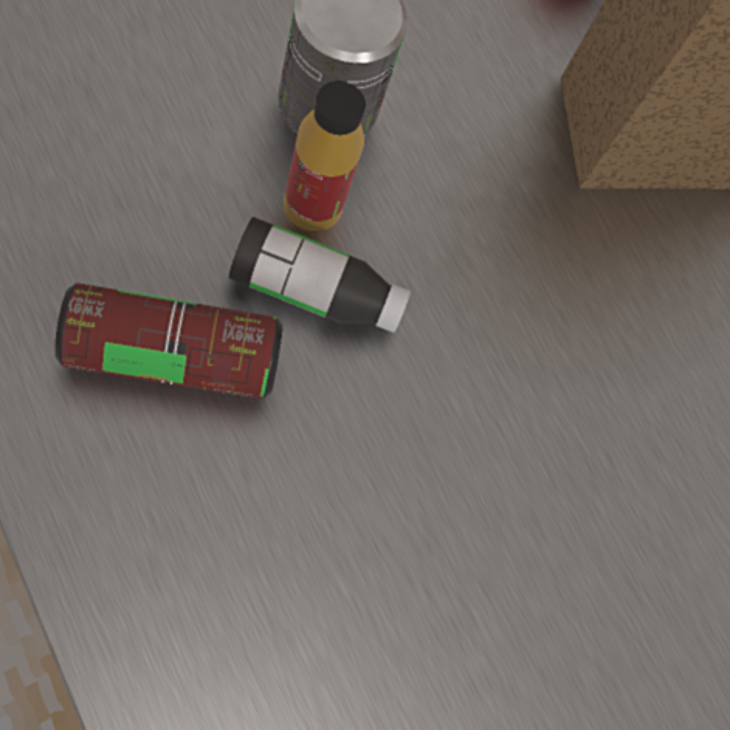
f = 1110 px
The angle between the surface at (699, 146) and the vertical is 0 degrees.
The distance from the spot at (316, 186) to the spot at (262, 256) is 5.7 centimetres.
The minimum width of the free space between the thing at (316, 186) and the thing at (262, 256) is 2.0 centimetres.
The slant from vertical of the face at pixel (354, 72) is 0 degrees.
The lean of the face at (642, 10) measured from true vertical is 0 degrees.
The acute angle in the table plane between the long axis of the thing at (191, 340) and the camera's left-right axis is 6 degrees.
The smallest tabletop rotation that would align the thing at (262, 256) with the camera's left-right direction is 19 degrees.
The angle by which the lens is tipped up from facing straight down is 23 degrees.
